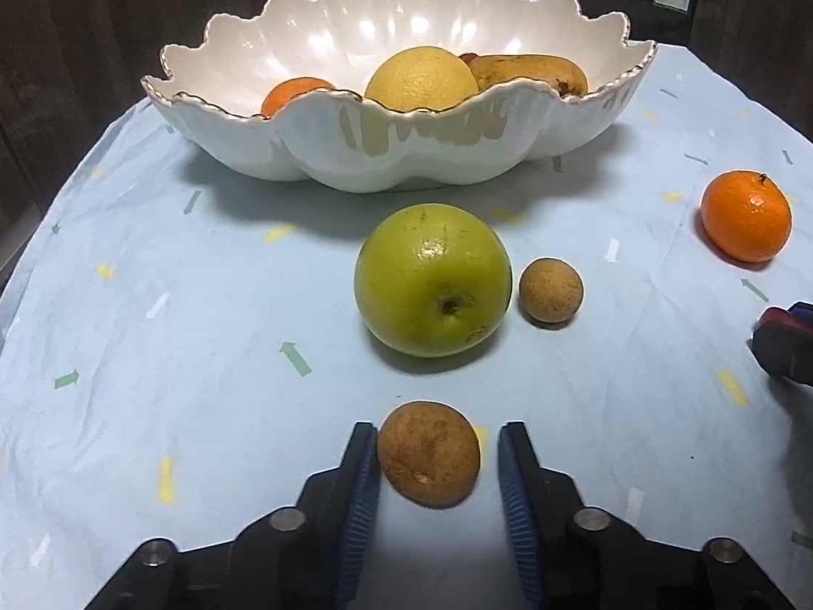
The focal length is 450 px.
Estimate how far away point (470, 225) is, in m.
0.13
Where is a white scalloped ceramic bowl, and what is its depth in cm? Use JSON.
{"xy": [335, 137], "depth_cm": 14.0}
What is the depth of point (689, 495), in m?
0.11
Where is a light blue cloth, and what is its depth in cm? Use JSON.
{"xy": [143, 403], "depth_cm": 13.1}
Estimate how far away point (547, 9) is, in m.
0.27
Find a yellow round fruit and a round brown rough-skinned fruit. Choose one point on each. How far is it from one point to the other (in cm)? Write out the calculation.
Yellow round fruit: at (421, 77), depth ≈ 17.5 cm
Round brown rough-skinned fruit: at (429, 449), depth ≈ 10.6 cm
Offset in the image plane ≈ 13.6 cm
Depth offset = 17.5 - 10.6 = 6.9 cm
Straight-line distance = √(offset in the image plane² + depth offset²) = √(13.6² + 6.9²) = 15.3 cm
